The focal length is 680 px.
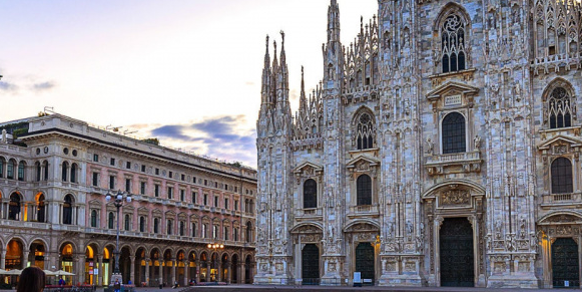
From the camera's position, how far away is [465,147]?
1918 inches

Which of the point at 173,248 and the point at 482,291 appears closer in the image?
the point at 482,291

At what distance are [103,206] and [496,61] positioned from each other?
39.2m

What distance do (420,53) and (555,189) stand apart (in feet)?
44.2

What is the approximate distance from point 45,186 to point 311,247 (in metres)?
27.0

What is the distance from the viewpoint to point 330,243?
51180 mm

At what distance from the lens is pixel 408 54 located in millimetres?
50510

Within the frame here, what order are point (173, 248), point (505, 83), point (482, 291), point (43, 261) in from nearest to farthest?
point (482, 291), point (505, 83), point (43, 261), point (173, 248)

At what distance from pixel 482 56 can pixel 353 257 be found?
671 inches

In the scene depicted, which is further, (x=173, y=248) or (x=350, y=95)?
(x=173, y=248)

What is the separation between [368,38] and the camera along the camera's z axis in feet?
178

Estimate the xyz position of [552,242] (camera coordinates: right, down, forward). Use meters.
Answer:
(16.78, 6.27, 44.99)

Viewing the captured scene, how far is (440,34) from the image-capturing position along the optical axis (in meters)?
51.4

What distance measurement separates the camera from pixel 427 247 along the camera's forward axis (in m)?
48.5

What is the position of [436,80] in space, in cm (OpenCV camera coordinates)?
(1035, -461, 5032)

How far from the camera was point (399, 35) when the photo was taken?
51.5 m

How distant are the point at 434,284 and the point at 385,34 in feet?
61.0

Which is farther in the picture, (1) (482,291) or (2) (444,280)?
(2) (444,280)

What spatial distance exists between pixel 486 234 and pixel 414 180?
19.9 ft

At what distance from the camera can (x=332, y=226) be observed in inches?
2017

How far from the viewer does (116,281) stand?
40.9m

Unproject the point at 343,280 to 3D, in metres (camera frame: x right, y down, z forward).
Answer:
(3.81, 9.95, 50.10)

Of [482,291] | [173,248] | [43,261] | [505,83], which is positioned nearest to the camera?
[482,291]
